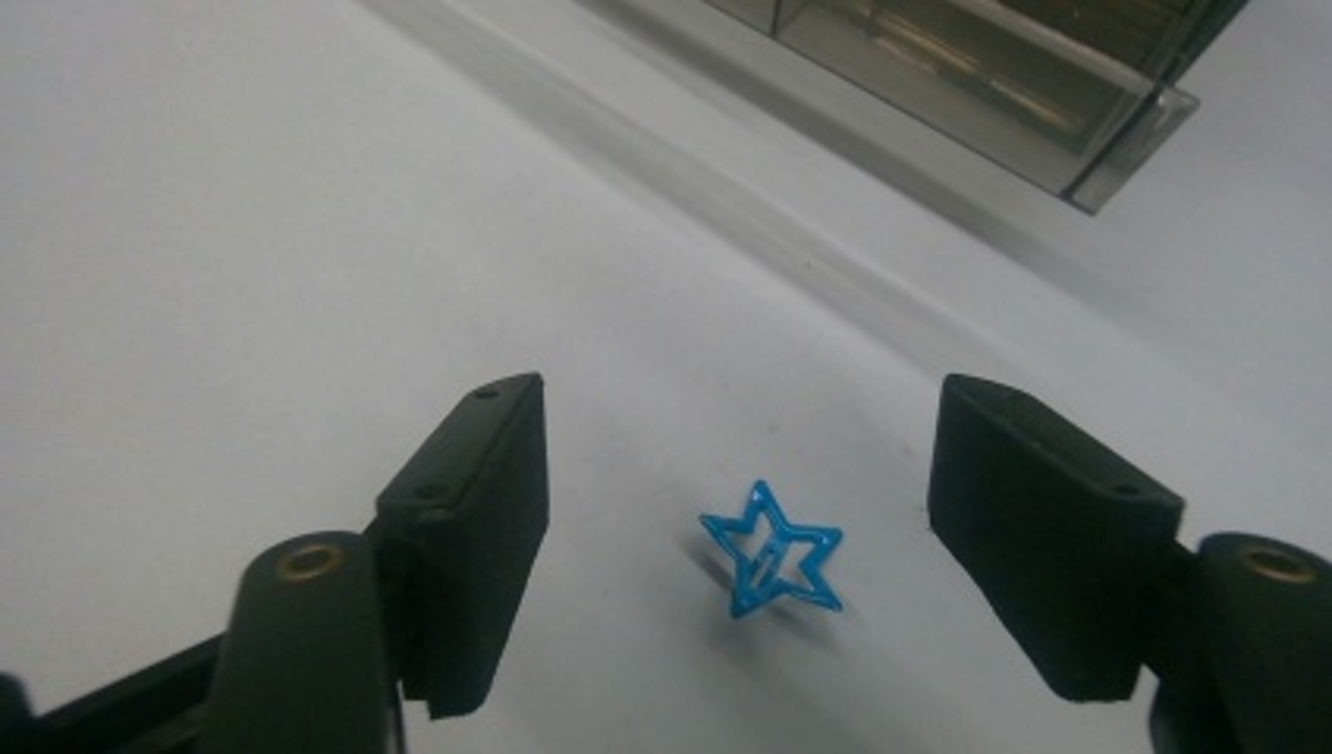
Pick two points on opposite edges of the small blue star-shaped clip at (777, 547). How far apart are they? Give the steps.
True size ~ 2.3 cm
Edge pixels: (722, 551), (835, 544)
Size in the image = sqrt((835 - 722)**2 + (551 - 544)**2) = 113 px
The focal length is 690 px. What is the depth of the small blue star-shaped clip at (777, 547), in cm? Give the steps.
Distance from the camera = focal length * true size / size in the image = 690 * 2.3 / 113 = 14.0 cm
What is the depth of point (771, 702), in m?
0.127
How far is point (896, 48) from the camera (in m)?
0.135
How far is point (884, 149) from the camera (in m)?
0.187
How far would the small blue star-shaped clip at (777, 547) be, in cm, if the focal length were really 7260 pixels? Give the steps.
Distance from the camera = focal length * true size / size in the image = 7260 * 2.3 / 113 = 147.8 cm
